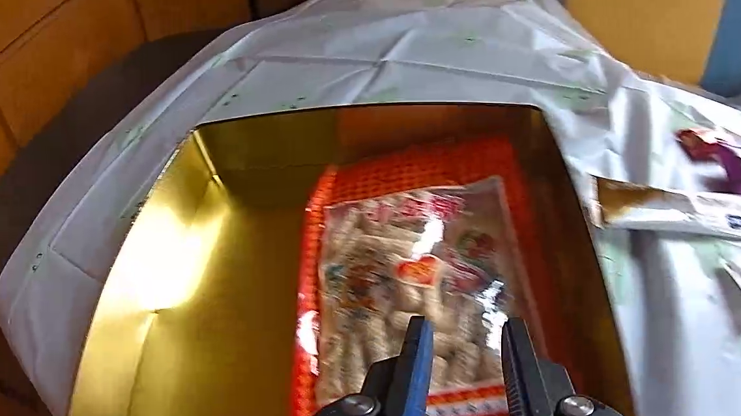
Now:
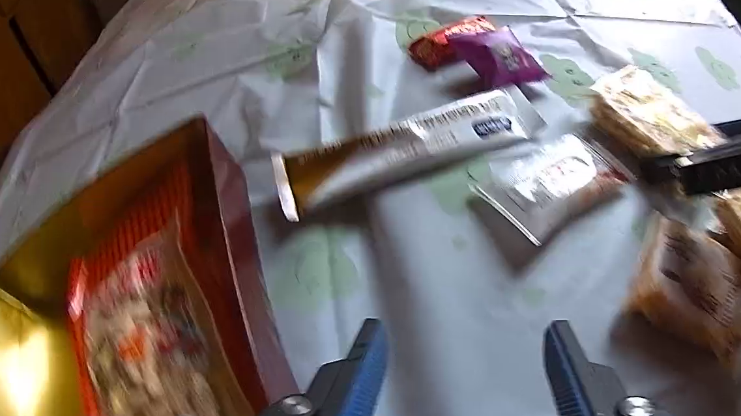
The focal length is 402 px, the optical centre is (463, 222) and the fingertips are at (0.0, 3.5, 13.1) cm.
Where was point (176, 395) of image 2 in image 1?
[461, 331]
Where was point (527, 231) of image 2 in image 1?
out of view
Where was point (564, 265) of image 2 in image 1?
out of view
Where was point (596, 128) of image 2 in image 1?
out of view
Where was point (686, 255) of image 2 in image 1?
out of view
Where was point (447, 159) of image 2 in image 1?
[707, 232]
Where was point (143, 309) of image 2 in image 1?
[435, 242]
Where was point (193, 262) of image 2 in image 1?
[517, 226]
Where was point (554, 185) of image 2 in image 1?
out of view
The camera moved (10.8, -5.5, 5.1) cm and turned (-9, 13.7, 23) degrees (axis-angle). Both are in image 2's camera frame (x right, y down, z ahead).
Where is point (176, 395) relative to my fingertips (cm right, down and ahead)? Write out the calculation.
In image 1: (461, 331)
Lens distortion: too large to triangulate
Estimated depth ~ 14.4 cm
Right of the camera ~ -13.9 cm
Down from the camera ~ 8.4 cm
From the fingertips = (right, down, depth) - fingertips = (-13.9, 8.4, 14.4) - (0.0, 3.5, 13.1) = (-13.9, 4.9, 1.3) cm
Between the fingers? no
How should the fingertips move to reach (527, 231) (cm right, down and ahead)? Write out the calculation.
In image 1: out of view, so can't triangulate
Estimated depth ~ 20.3 cm
Right of the camera = (x - centre x) * depth / focal length = (527 - 463) * 20.3 / 402 = 3.2 cm
Down from the camera = (y - centre y) * depth / focal length = (231 - 222) * 20.3 / 402 = 0.5 cm
From the fingertips = (right, down, depth) - fingertips = (3.2, 0.5, 20.3) - (0.0, 3.5, 13.1) = (3.2, -3.0, 7.2) cm
Between the fingers? no
